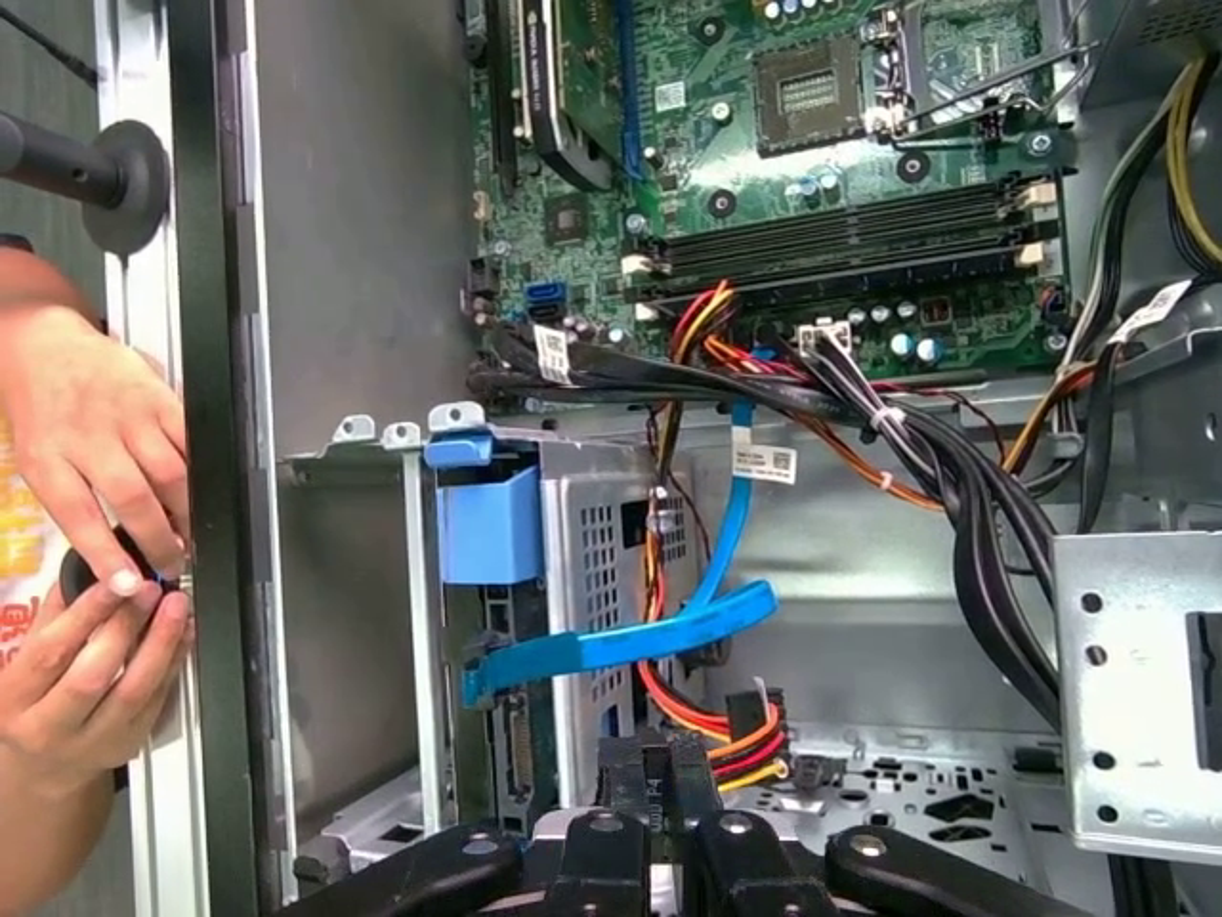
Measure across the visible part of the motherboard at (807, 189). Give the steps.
Physical size ≈ 24.4 cm
Edge pixels: (476, 189), (1058, 189)
Size in the image = 1058 − 476 = 582 px
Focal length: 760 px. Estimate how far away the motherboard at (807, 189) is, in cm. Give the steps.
Distance = focal length × physical size / size in the image = 760 × 24.4 / 582 = 31.9 cm
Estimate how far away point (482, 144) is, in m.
0.361
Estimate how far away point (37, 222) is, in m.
1.731
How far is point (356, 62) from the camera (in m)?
0.285
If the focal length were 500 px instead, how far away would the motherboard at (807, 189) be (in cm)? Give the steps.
Distance = focal length × physical size / size in the image = 500 × 24.4 / 582 = 21.0 cm
